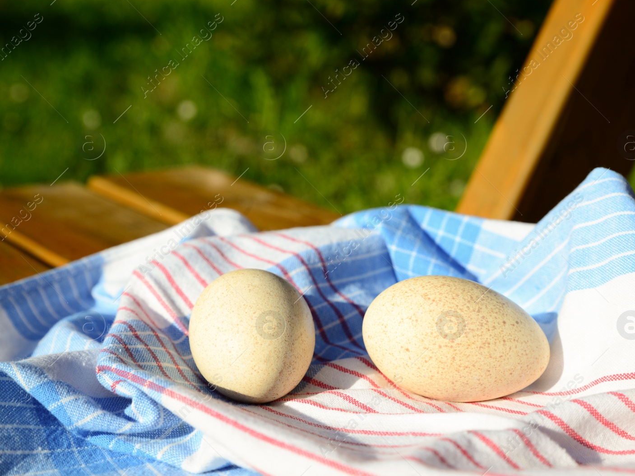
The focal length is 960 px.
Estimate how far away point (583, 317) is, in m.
0.339
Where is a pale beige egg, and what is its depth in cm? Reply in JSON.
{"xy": [453, 339], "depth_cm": 31.8}
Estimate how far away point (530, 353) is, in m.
0.323
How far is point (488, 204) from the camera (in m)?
0.473
